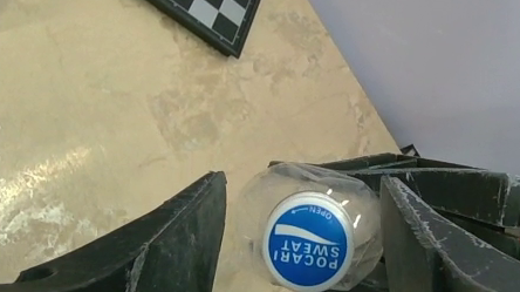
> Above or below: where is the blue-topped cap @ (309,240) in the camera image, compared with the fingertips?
In the camera image, the blue-topped cap @ (309,240) is below the fingertips.
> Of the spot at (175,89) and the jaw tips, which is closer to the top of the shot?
The spot at (175,89) is nearer the top of the shot than the jaw tips.
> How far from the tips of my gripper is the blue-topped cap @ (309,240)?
My estimate: 19 millimeters.
